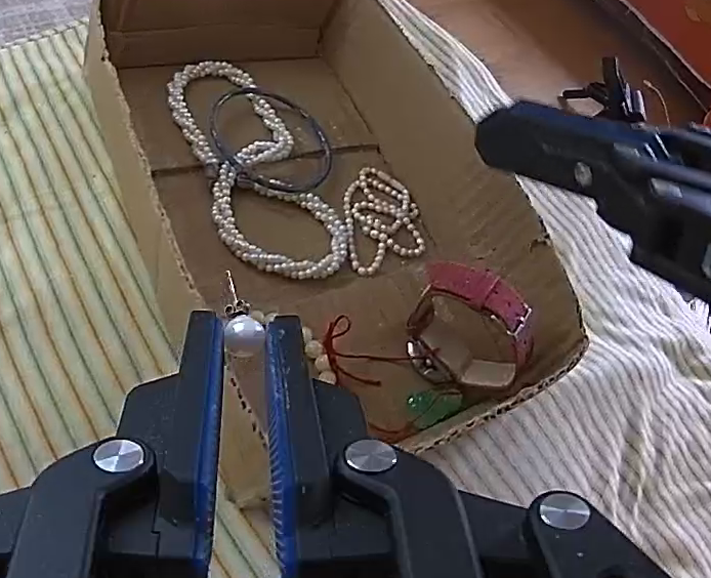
What's the depth of pixel column 260, row 534 in this frame (m)? Format: JSON -> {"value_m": 0.237}
Which has the larger distance to the camera, pixel column 127, row 466 or the pearl stud earring at column 242, row 337? Format: JSON -> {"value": "pearl stud earring at column 242, row 337"}
How far does pixel column 98, row 490 lie from the point of view of this shot (m)? Format: JSON -> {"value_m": 0.073}
